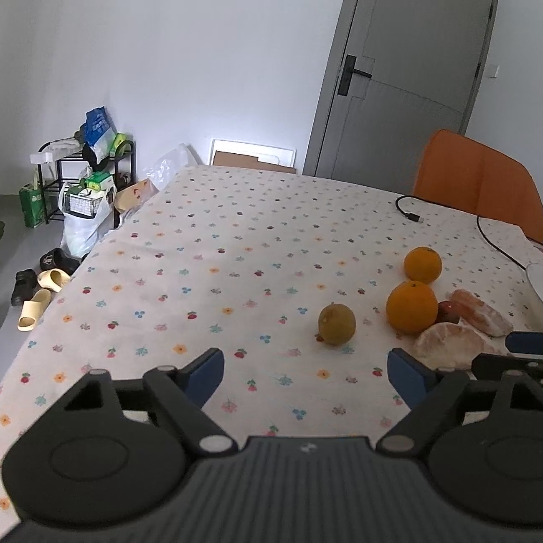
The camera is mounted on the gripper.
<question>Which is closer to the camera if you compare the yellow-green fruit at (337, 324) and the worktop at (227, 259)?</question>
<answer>the yellow-green fruit</answer>
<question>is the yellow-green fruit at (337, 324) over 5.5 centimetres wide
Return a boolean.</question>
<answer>false</answer>
